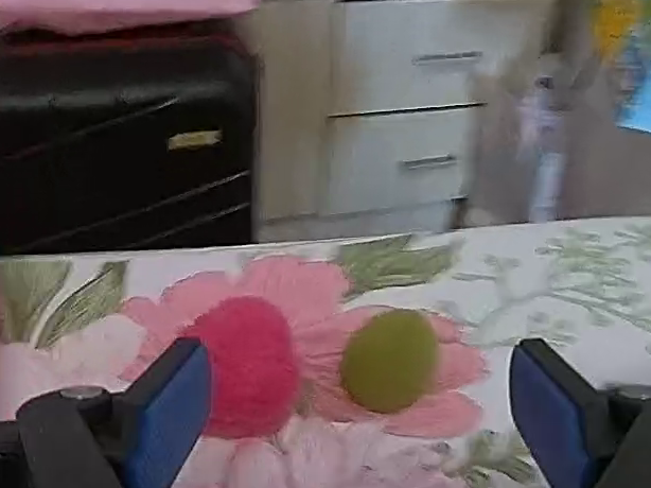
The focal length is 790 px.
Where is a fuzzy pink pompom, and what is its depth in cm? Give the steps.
Pixel: (246, 331)
Endpoints: (231, 297), (260, 437)
Apparent size = sqrt((260 - 231)^2 + (437 - 297)^2) = 143 px
Real size: about 6.0 cm
Depth = focal length * real size / apparent size = 790 * 6.0 / 143 = 33.1 cm
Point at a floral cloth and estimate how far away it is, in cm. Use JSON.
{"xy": [293, 480], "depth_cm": 30.0}
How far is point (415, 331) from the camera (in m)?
0.326
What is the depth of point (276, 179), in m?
1.190
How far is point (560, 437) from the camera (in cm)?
11.0
